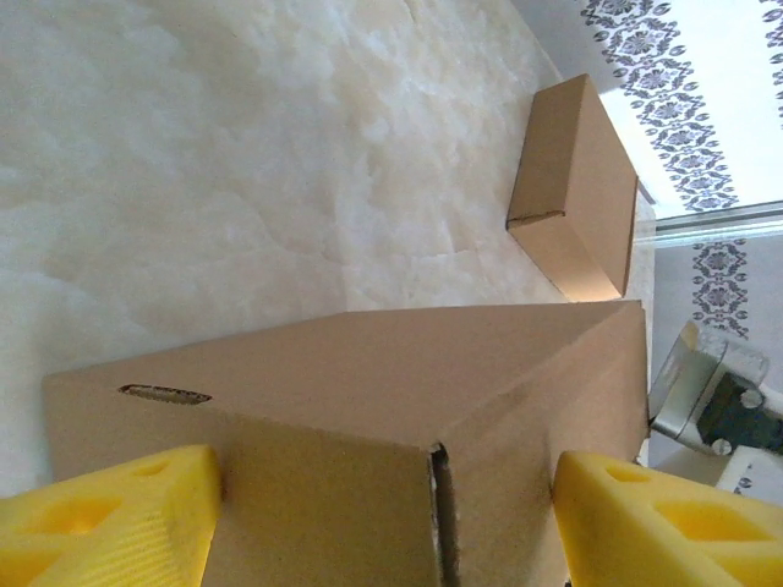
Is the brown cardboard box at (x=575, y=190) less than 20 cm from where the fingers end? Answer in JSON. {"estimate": false}
